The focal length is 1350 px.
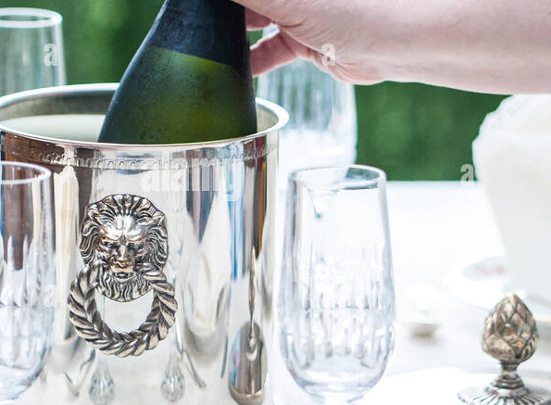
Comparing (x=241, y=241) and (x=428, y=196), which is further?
(x=428, y=196)

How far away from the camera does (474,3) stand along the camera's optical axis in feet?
3.89

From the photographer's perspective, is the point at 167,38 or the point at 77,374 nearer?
the point at 77,374

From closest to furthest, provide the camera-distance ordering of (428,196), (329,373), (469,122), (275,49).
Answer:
(329,373) → (275,49) → (428,196) → (469,122)

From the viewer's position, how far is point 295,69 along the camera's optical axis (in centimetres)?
144

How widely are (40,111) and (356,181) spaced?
1.32 feet

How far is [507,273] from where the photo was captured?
148cm

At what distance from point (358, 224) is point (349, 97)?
59 centimetres

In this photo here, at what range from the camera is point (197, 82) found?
119 centimetres

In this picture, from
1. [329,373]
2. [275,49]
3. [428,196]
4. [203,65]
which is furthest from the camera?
[428,196]

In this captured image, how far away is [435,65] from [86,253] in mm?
415

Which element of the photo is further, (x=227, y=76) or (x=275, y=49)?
(x=275, y=49)

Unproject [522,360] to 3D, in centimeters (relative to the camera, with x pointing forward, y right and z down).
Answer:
(116, 21, 13)

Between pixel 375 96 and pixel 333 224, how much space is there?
9.15 ft

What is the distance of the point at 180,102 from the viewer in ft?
3.89

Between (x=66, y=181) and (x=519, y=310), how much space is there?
1.35ft

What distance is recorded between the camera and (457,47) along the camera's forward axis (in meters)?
1.21

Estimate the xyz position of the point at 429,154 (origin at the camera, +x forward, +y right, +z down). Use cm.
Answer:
(367, 41, -13)

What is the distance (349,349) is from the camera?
0.89 meters

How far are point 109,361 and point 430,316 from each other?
462mm

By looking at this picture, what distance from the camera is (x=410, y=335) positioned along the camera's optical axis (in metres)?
1.36

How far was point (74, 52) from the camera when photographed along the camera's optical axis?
137 inches

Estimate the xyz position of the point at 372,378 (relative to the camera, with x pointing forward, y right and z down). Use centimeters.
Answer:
(90, 6, 12)
